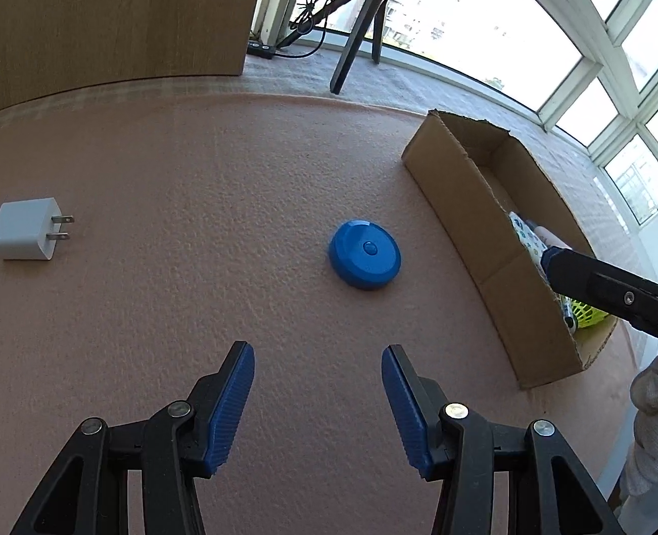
> Check if the spot at (571, 257) is closer to camera than the spot at (400, 470). Answer yes or no.
Yes
> Give the depth of the spot at (184, 106) relative to the camera. A rough figure will do.
Approx. 24cm
> distance camera the spot at (216, 246)
A rough figure will do.
Approx. 18cm
> distance from the spot at (361, 408) to the spot at (571, 257)? A rough figure will do.
Approx. 13cm
> What's the camera depth reading for the spot at (244, 173)? A rough figure will do.
Approx. 22cm
> Depth to the spot at (485, 415), please. A rough figure will do.
Approx. 19cm
